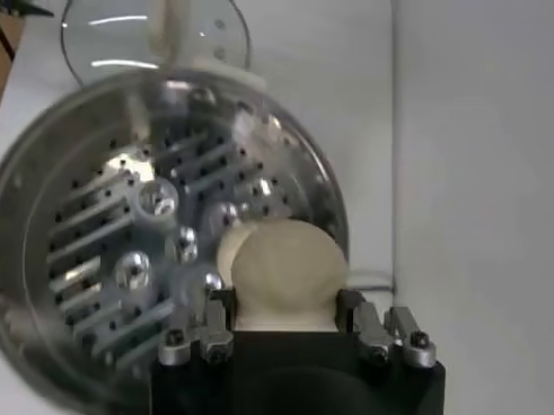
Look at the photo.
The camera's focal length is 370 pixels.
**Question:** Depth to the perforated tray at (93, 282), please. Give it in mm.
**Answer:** I'd estimate 328 millimeters.

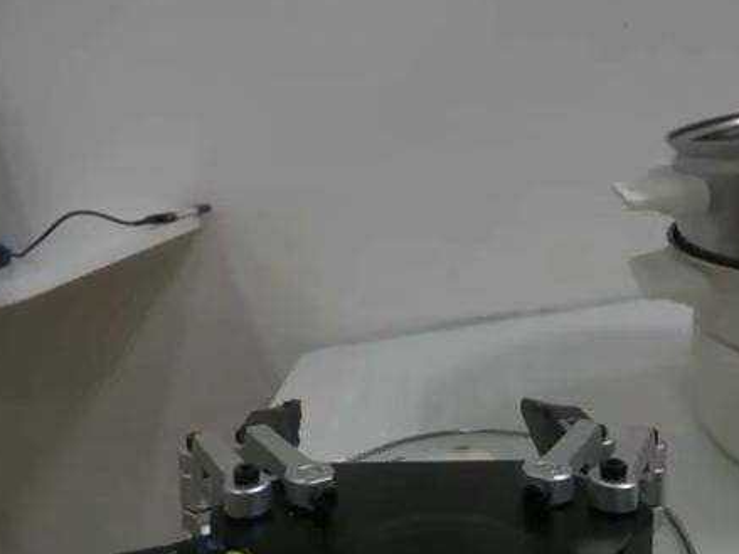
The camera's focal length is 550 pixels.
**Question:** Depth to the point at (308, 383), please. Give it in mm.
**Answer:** I'd estimate 650 millimeters.

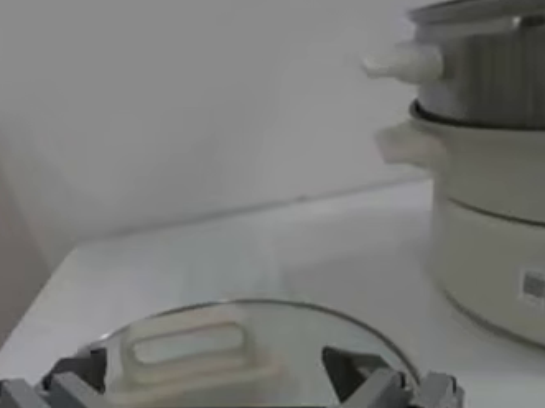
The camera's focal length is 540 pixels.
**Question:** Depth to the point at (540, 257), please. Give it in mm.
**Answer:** I'd estimate 344 millimeters.

